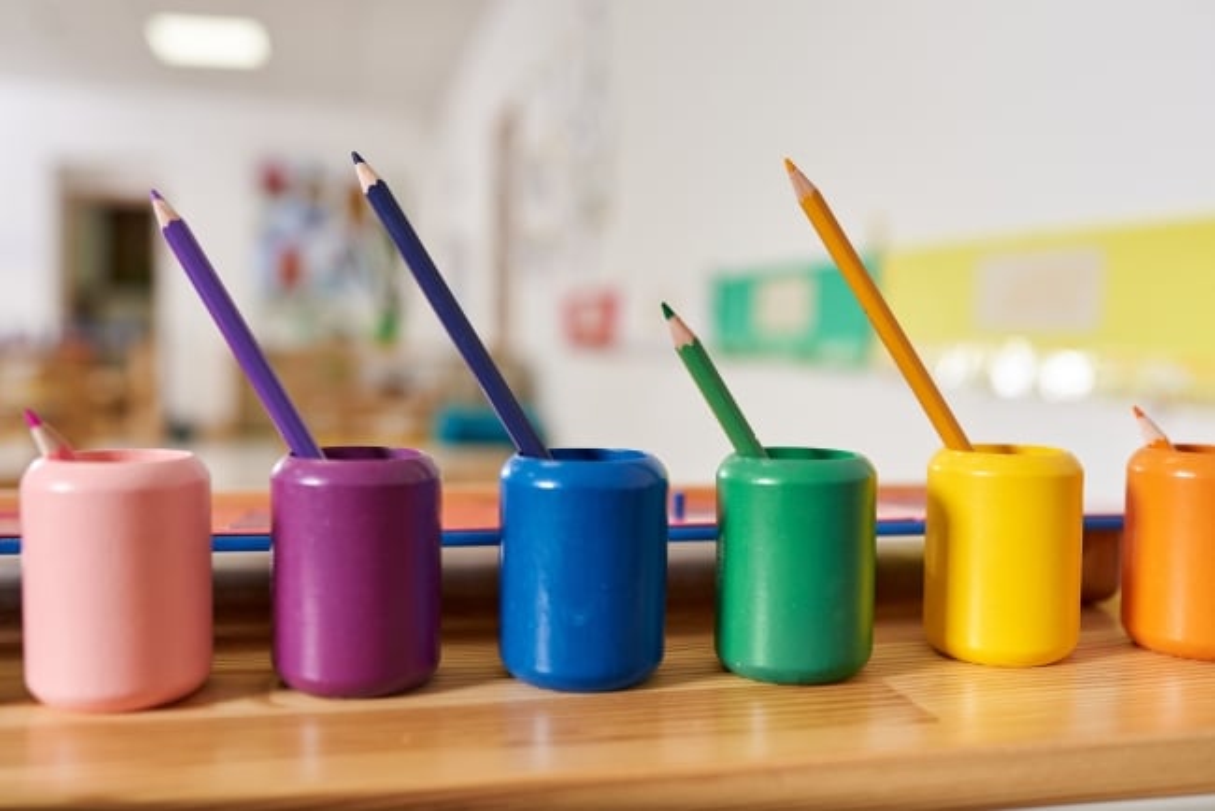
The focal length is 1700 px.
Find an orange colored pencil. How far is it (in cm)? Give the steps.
Pixel: (879, 309)
Edges: (786, 159), (961, 447)
Size in the image = √((961 - 786)² + (447 - 159)²) = 337 px
Real size ≈ 10.2 cm
Depth = focal length · real size / size in the image = 1700 · 10.2 / 337 = 51.5 cm
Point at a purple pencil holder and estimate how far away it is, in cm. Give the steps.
Pixel: (356, 570)
Edges: (354, 697), (357, 447)
Size in the image = √((357 - 354)² + (697 - 447)²) = 250 px
Real size ≈ 7.0 cm
Depth = focal length · real size / size in the image = 1700 · 7.0 / 250 = 47.6 cm
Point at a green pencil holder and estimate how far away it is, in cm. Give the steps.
Pixel: (795, 565)
Edges: (791, 682), (800, 449)
Size in the image = √((800 - 791)² + (682 - 449)²) = 233 px
Real size ≈ 6.8 cm
Depth = focal length · real size / size in the image = 1700 · 6.8 / 233 = 49.6 cm
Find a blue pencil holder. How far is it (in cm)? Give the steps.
Pixel: (584, 569)
Edges: (578, 690), (587, 449)
Size in the image = √((587 - 578)² + (690 - 449)²) = 241 px
Real size ≈ 6.9 cm
Depth = focal length · real size / size in the image = 1700 · 6.9 / 241 = 48.7 cm
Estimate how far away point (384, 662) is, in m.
0.47
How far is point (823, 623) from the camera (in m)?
0.49
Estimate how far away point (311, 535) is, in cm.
47.3
